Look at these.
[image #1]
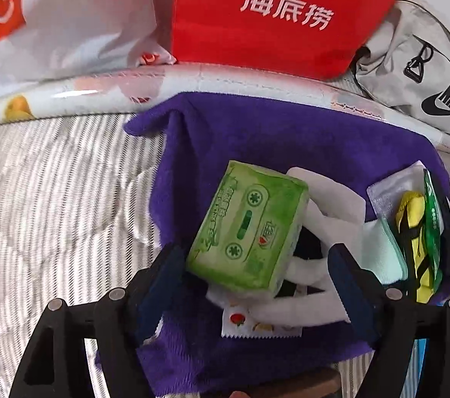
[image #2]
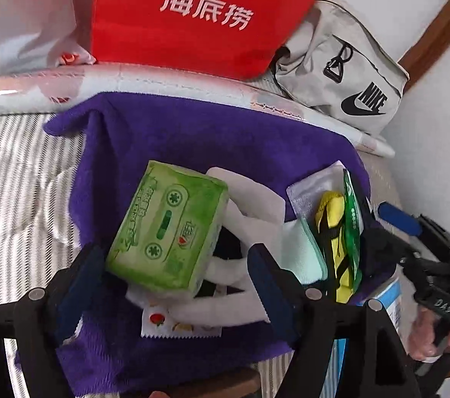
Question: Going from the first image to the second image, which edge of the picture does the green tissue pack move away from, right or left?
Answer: right

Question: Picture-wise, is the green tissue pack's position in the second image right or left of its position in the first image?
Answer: left

